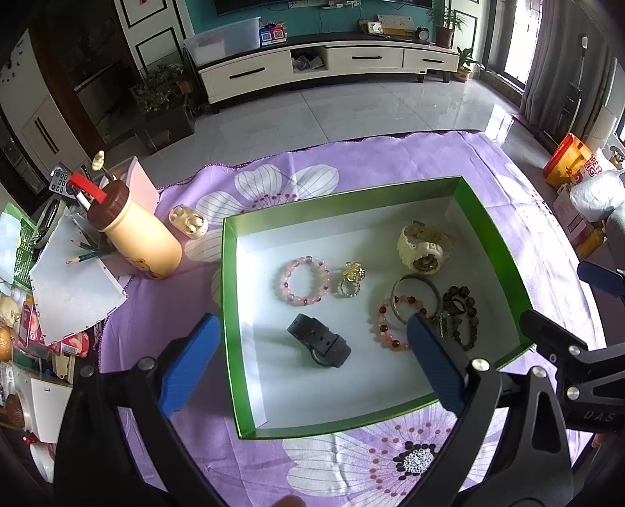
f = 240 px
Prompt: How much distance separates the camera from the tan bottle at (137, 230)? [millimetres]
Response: 222 millimetres.

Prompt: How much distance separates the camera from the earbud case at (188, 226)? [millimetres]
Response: 306 millimetres.

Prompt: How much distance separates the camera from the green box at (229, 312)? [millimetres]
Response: 192 millimetres.

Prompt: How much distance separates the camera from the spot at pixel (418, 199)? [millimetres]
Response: 262 millimetres.

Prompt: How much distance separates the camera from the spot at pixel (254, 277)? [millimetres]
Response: 275 millimetres.

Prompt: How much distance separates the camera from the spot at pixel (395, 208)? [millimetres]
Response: 267 millimetres.

